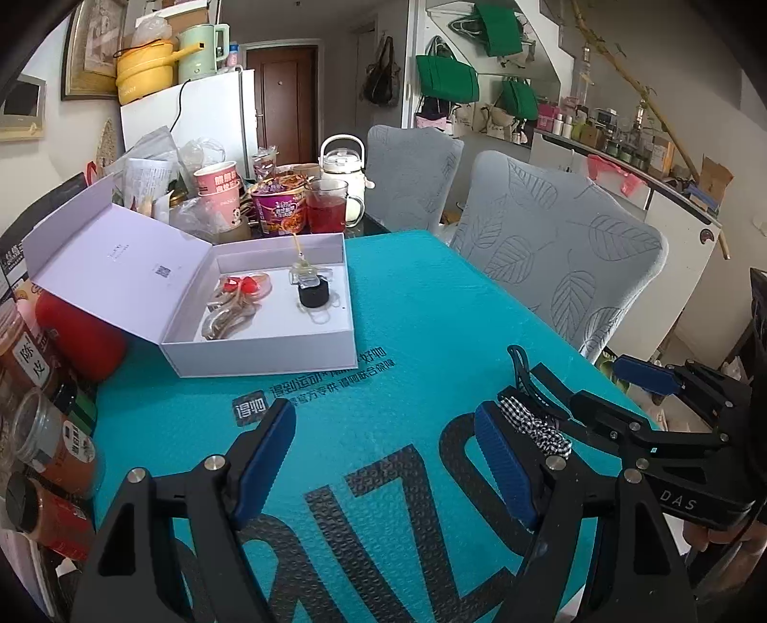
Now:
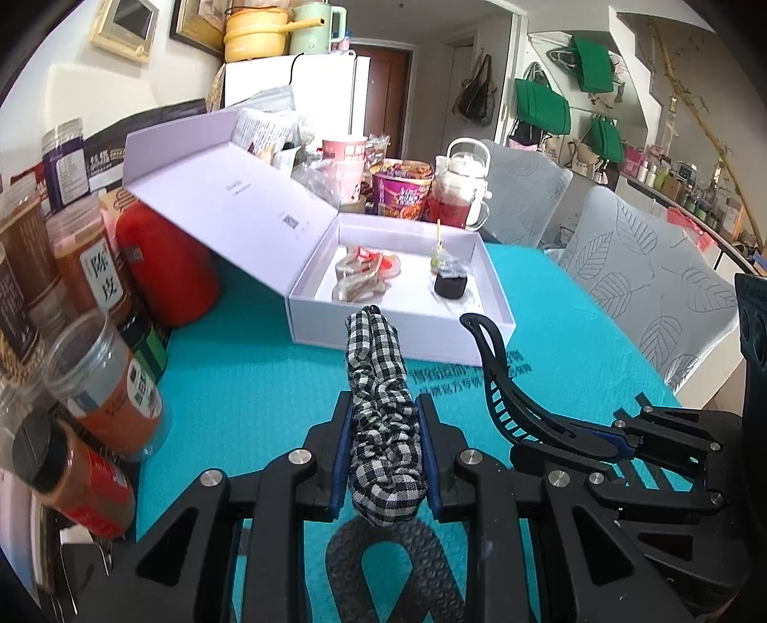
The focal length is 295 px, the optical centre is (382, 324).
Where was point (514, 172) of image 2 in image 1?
[407, 153]
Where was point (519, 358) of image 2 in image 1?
[381, 354]
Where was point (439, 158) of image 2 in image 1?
[321, 159]
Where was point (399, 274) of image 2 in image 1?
[269, 292]
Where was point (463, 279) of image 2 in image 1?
[320, 286]
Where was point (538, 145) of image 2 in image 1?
[447, 117]
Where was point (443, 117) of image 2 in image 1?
[353, 105]
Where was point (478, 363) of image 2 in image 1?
[336, 367]
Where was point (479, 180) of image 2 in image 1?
[356, 174]
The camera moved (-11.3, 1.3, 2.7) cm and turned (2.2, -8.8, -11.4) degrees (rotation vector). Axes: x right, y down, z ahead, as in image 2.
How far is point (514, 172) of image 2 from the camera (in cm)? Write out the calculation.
Match in image 1: (407, 153)
Lens distortion: too large to triangulate
Depth ≈ 78.4 cm
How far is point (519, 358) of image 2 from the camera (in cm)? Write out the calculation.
Match in image 1: (381, 354)
Lens distortion: too large to triangulate
Depth ≈ 30.9 cm
